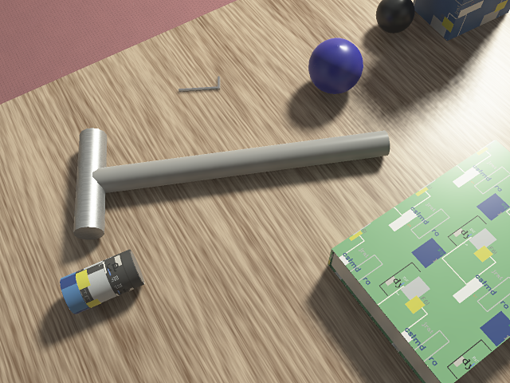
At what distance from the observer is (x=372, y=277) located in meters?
0.385

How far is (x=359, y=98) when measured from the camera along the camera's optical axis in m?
0.521

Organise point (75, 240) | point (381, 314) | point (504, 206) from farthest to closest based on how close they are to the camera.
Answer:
1. point (75, 240)
2. point (504, 206)
3. point (381, 314)

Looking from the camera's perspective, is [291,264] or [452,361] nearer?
[452,361]

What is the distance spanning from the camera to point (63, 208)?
1.538ft

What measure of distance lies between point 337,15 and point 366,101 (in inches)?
5.37

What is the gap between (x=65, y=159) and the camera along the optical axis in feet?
1.632

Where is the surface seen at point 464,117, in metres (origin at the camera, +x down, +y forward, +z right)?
(-0.077, 0.503, 0.218)

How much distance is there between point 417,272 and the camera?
385 millimetres

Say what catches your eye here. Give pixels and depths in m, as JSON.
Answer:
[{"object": "hammer", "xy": [199, 168], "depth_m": 0.457}]

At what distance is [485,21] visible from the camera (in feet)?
1.853

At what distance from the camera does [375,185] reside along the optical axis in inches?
18.39

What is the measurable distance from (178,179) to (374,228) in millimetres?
187

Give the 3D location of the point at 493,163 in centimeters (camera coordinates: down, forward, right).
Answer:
(-2.5, 43.2, 21.3)

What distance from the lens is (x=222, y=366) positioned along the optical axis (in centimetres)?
39.0

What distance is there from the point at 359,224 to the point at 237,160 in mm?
129

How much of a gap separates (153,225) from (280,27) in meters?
0.289

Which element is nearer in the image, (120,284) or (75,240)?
(120,284)
